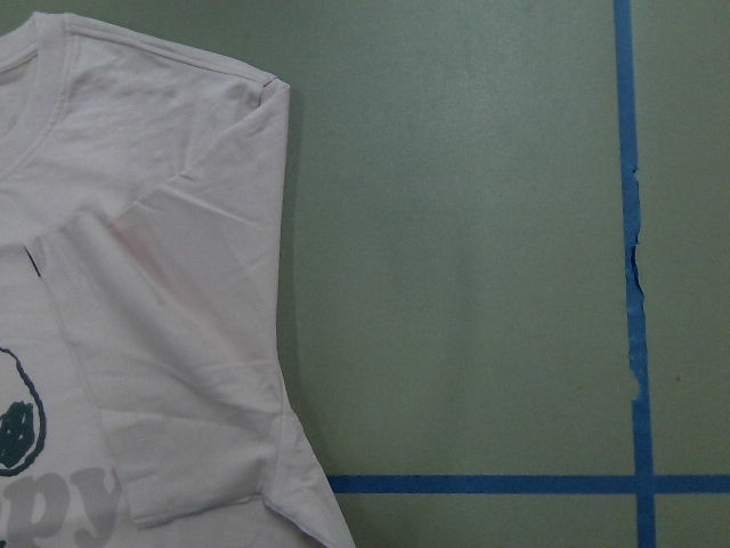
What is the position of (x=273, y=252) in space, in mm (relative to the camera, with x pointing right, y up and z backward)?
(-54, 11, -306)

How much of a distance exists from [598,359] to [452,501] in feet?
0.37

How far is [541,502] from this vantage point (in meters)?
0.29

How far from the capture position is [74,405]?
297mm

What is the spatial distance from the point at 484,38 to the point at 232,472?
0.29 m

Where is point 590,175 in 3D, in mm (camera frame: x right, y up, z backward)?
(130, 57, -307)

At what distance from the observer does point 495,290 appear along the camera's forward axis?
30.1 cm

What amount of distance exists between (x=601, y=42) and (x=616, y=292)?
150mm

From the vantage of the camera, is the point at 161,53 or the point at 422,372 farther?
the point at 161,53

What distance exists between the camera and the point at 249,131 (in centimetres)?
31.4

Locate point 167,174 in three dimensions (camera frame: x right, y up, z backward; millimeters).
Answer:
(-118, 58, -313)

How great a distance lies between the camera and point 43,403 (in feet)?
0.98

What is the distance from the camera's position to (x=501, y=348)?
0.976ft

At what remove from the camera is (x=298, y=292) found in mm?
304

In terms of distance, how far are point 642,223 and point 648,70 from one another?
93mm

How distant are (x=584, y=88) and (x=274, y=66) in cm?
18.6

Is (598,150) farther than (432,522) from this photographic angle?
Yes

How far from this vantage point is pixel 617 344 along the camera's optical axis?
29.6 cm

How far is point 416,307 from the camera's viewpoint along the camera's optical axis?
0.988ft

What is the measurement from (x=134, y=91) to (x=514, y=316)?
262 mm
